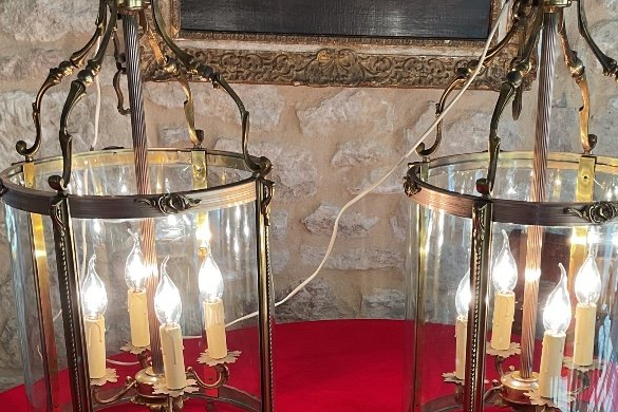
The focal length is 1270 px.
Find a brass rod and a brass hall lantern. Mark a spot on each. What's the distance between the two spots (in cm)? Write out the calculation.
Brass rod: at (538, 189), depth ≈ 160.9 cm
Brass hall lantern: at (541, 287), depth ≈ 162.9 cm
Difference in the image plane ≈ 12.3 cm
Depth difference = 162.9 − 160.9 = 2.0 cm
Straight-line distance = √(difference in the image plane² + depth difference²) = √(12.3² + 2.0²) = 12.5 cm
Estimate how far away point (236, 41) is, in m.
2.07
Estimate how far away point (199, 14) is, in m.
2.05
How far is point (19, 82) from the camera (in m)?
2.11
